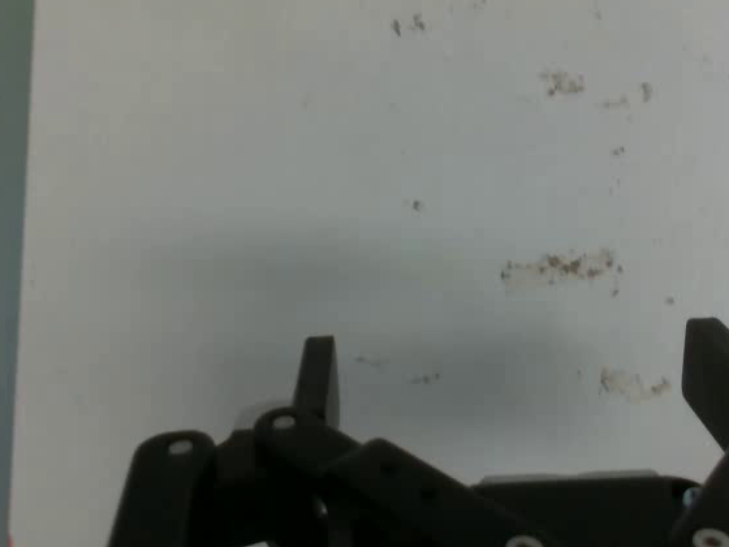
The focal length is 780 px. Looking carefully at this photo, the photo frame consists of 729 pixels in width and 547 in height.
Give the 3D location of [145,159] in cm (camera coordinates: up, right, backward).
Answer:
(4.6, -8.8, -31.8)

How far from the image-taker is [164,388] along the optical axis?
1.052 ft

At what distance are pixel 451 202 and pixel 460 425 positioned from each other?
0.279 ft

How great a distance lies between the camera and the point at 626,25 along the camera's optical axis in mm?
282

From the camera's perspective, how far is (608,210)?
0.286 metres

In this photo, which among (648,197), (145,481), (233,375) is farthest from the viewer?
(233,375)

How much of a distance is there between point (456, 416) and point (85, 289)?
15.8 cm

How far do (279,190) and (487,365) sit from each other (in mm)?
105

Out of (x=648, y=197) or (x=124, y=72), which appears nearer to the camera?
(x=648, y=197)

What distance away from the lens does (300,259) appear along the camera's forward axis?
31.0 cm

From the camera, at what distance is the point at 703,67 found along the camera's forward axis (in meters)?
0.277

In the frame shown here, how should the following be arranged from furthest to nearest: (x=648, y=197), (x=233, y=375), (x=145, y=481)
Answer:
1. (x=233, y=375)
2. (x=648, y=197)
3. (x=145, y=481)

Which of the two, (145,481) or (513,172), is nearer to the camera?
(145,481)

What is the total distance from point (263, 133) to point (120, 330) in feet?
0.324

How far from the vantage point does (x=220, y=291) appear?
0.315 meters

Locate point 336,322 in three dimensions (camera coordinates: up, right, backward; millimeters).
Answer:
(-19, -11, -308)

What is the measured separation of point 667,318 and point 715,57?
0.094 meters

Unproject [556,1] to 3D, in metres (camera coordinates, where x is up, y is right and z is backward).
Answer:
(0.099, 0.070, -0.287)

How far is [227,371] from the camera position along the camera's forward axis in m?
0.316

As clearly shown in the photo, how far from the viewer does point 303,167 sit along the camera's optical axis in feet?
1.010

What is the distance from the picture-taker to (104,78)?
320 millimetres

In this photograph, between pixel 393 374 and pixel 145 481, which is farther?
pixel 393 374

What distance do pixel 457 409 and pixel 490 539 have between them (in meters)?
0.207
